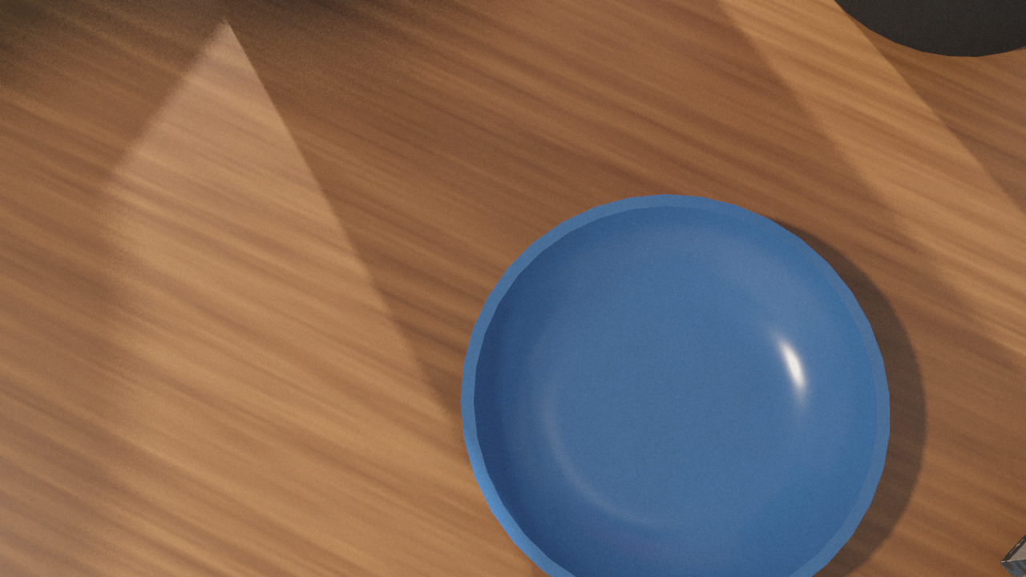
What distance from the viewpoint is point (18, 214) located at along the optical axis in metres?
0.330

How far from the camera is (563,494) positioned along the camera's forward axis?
0.310 m

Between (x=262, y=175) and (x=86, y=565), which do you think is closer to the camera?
(x=86, y=565)

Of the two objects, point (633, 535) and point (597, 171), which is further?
point (597, 171)

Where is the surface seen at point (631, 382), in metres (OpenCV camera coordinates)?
(0.029, 0.023, 0.320)

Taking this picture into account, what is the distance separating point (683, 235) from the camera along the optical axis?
32.0 cm

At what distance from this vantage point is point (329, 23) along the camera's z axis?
345 millimetres

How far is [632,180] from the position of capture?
337 mm

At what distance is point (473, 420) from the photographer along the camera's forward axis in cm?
30.0

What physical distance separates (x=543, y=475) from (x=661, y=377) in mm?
38

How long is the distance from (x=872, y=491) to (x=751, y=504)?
0.029 m

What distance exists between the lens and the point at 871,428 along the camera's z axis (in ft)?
0.995

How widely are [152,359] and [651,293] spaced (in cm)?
12.4

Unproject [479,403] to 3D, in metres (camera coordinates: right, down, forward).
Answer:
(-0.008, 0.027, 0.303)

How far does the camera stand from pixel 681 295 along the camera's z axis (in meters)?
0.325

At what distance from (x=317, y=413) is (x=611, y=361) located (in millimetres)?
73

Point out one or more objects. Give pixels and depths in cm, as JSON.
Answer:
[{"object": "bowl", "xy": [675, 397], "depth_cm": 31.9}]
